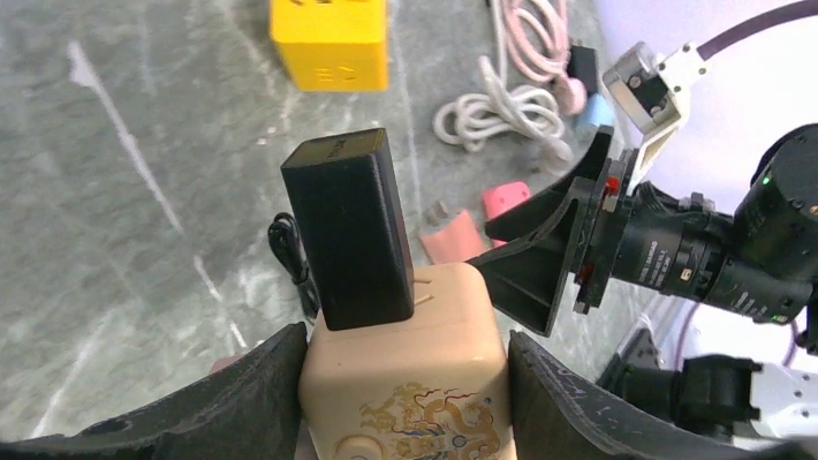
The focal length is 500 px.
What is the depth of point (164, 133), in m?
0.260
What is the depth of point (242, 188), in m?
0.288
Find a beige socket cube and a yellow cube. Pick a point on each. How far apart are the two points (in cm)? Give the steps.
Beige socket cube: pixel (403, 381), depth ≈ 12.7 cm
Yellow cube: pixel (326, 31), depth ≈ 26.1 cm
Difference in the image plane ≈ 16.4 cm
Depth difference = 26.1 - 12.7 = 13.4 cm
Total distance = sqrt(difference in the image plane^2 + depth difference^2) = sqrt(16.4^2 + 13.4^2) = 21.2 cm
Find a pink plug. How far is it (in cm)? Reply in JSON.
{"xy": [502, 196], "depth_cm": 44.0}
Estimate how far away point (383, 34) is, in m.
0.265
